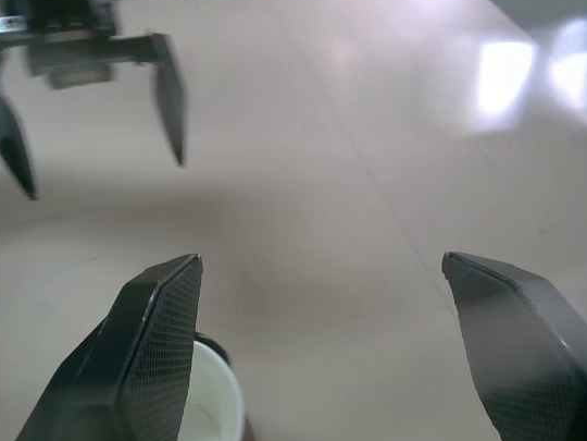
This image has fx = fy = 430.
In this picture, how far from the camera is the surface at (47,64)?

22.1 cm

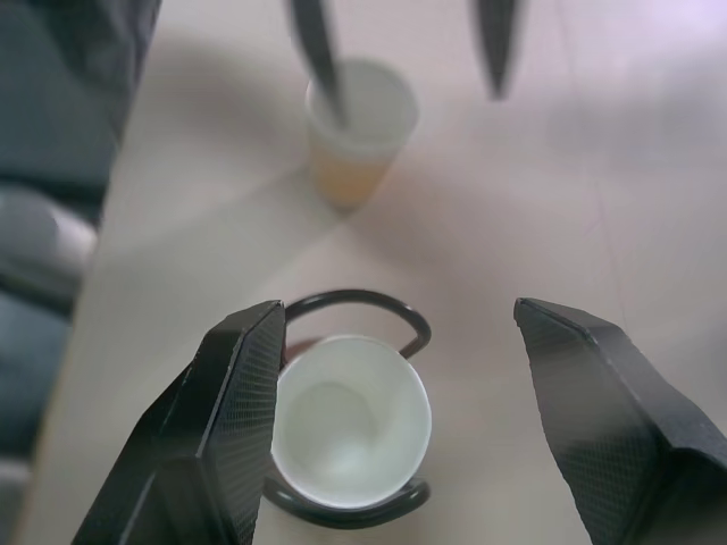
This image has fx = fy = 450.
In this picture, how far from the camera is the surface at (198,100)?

35.7 cm

